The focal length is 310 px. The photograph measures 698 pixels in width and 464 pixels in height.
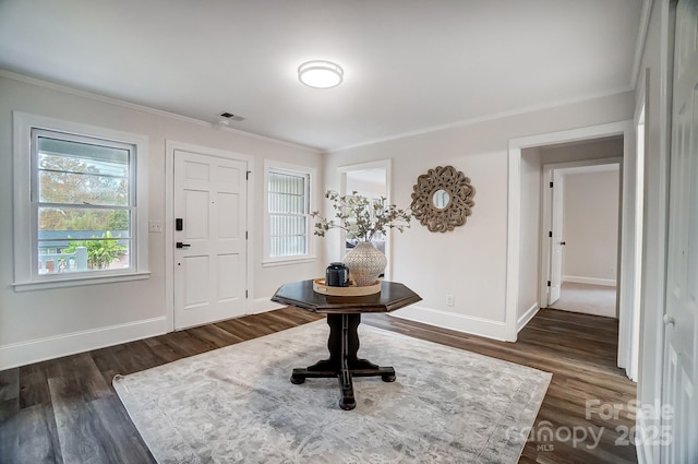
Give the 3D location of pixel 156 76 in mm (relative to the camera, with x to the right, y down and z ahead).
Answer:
(-1569, -1262, 2541)

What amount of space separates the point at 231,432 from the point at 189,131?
3149 millimetres

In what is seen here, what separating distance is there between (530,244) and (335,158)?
303 cm

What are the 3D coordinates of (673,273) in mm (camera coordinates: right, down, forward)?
(1193, 152, 1146)

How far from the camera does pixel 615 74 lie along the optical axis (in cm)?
244

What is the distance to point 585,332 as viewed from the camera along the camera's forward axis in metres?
3.56

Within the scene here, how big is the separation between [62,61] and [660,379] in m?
4.05

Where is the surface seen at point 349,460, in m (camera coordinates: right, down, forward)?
(0.00, 1.15, 1.57)

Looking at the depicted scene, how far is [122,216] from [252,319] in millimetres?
1841

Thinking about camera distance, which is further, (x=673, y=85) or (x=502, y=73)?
(x=502, y=73)

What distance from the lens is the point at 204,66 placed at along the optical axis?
7.73ft

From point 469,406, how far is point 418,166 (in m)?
2.74

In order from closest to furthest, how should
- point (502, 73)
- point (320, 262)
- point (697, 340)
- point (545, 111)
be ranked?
point (697, 340) < point (502, 73) < point (545, 111) < point (320, 262)

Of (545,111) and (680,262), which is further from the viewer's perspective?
(545,111)

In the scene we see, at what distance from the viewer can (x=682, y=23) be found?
3.58ft

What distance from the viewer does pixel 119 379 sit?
7.72 feet

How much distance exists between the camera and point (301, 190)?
16.2 ft

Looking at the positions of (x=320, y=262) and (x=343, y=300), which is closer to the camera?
(x=343, y=300)

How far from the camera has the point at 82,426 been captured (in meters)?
1.82

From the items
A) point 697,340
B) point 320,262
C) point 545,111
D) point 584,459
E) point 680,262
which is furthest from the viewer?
point 320,262

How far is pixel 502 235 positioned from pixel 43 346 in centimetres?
443

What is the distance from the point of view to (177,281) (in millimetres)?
3523

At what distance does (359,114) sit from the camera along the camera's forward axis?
3.35 m
